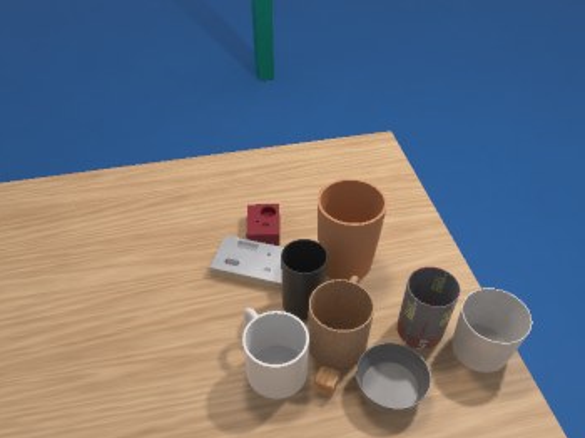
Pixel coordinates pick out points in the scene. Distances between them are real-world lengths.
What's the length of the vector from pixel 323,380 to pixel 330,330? 3in
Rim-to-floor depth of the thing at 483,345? 3in
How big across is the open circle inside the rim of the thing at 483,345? 3in
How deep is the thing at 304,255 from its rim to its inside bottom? 4in
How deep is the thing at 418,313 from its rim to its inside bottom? 4in
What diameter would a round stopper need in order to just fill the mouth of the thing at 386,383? 4in
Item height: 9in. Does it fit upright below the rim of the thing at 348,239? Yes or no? no
